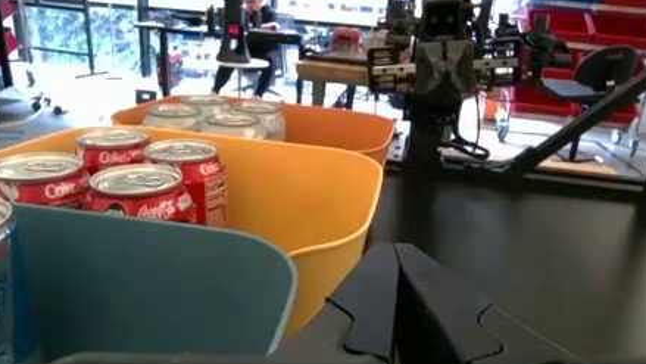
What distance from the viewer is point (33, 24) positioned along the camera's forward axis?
4.024 meters

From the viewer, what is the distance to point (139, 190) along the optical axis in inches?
11.49

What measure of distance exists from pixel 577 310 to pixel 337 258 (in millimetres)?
247

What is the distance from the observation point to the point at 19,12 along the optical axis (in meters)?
3.965

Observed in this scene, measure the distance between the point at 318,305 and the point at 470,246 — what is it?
254 mm

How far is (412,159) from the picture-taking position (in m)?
0.706

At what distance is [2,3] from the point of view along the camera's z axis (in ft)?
12.148

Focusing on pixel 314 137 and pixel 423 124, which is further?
pixel 423 124

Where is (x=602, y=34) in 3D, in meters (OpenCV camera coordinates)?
(1.921, -1.012, 3.150)

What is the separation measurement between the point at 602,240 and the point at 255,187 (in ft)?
1.283

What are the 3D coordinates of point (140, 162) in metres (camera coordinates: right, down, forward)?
(-0.131, -0.014, 0.350)

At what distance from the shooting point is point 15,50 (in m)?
4.090

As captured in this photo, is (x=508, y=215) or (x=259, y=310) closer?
(x=259, y=310)

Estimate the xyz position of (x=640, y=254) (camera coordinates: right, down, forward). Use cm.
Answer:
(34.8, 7.9, 49.9)

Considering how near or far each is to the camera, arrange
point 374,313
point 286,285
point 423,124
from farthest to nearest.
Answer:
1. point 423,124
2. point 286,285
3. point 374,313

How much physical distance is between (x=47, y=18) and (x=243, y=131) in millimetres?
4315

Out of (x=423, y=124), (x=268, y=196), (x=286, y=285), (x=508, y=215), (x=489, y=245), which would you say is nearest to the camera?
(x=286, y=285)

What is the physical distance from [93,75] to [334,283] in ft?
14.308

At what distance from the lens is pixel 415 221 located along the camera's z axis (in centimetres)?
54.5

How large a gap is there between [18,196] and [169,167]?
8.7cm

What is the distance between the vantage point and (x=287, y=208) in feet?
1.413

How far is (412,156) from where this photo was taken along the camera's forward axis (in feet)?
2.316

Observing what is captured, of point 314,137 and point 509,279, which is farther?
point 314,137
